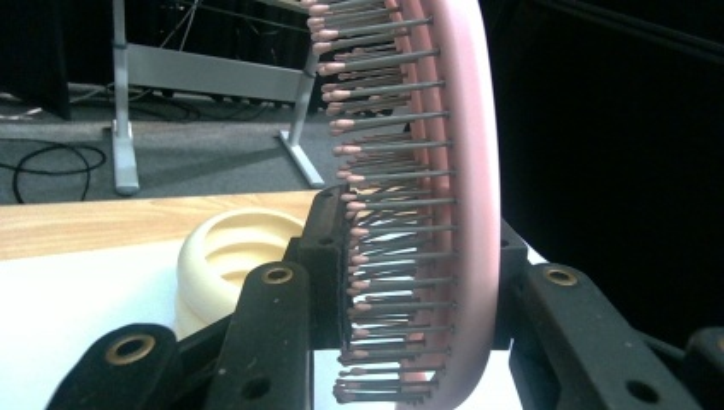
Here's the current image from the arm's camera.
Q1. From this vantage point, how far off is the holder seen at (x=226, y=257), in m?
A1. 0.27 m

Q2. distance camera the surface at (x=74, y=123)
(Unit: m)
A2. 1.50 m

Q3. Is the distance from the camera to the surface at (x=33, y=159) smaller than the distance from the camera to the surface at (x=195, y=35)? Yes or no?
A3. Yes

Q4. Tell me which of the surface at (x=202, y=134) and the surface at (x=62, y=132) is more distant from the lens.
A4. The surface at (x=202, y=134)

Q5. Next: the surface at (x=289, y=161) or the surface at (x=617, y=260), which is closer to the camera?
A5. The surface at (x=617, y=260)

Q6. how far away is the surface at (x=62, y=132) from the holder seen at (x=226, y=257)
(Unit: m)
A6. 1.60 m

Q7. How far would I have to move to get from the surface at (x=74, y=123) to the surface at (x=202, y=134) in a straight line, in m?
A7. 0.49 m

